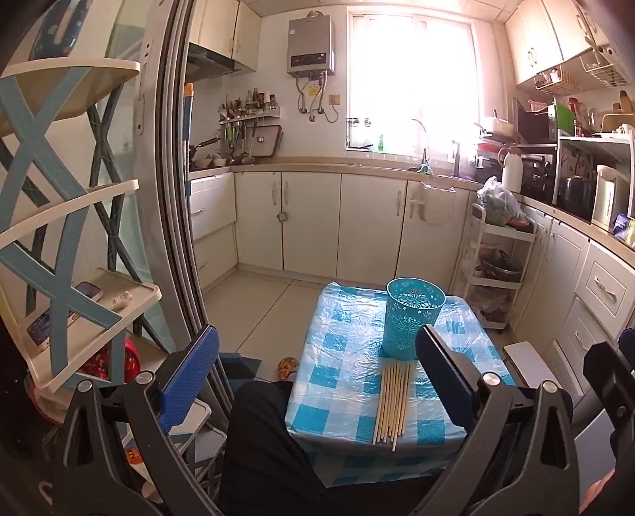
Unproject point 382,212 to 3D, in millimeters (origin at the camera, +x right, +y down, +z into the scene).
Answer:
(375, -253, 1312)

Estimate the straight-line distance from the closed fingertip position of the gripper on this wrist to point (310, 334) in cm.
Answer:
47.9

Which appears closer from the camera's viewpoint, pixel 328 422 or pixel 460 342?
pixel 328 422

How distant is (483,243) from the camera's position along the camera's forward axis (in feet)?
3.71

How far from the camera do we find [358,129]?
1695mm

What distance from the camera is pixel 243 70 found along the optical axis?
5.059 ft

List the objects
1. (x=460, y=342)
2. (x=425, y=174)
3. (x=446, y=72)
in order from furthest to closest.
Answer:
(x=446, y=72), (x=425, y=174), (x=460, y=342)

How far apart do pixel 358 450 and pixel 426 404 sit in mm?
161

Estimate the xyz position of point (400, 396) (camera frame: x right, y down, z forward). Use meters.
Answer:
(0.165, 0.271, 0.400)

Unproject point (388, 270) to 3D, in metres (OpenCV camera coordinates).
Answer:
(0.441, 0.075, 1.435)

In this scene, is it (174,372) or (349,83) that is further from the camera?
(349,83)

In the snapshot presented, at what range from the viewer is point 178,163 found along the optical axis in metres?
0.37

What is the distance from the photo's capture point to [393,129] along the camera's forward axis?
5.308 ft

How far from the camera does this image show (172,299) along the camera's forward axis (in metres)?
0.41

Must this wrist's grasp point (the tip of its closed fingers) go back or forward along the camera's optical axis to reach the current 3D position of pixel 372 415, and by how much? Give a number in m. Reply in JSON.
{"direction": "forward", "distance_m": 0.235}

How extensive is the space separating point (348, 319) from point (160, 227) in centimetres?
50.9

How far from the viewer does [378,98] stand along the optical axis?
61.35 inches

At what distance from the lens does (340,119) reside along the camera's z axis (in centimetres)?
165.0

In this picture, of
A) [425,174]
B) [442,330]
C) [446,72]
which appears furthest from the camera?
[446,72]

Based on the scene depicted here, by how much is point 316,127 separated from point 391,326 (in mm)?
1703

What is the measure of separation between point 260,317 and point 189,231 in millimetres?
954

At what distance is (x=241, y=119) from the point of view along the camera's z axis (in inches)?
65.98

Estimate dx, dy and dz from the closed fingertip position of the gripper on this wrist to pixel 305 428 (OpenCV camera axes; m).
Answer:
(-0.017, 0.255, 0.211)

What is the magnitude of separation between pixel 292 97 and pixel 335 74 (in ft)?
1.30

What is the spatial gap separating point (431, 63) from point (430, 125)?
577 millimetres

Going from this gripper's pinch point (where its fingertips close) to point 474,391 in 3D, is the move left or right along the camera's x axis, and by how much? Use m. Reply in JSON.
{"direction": "right", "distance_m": 0.052}

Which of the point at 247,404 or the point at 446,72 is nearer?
the point at 247,404
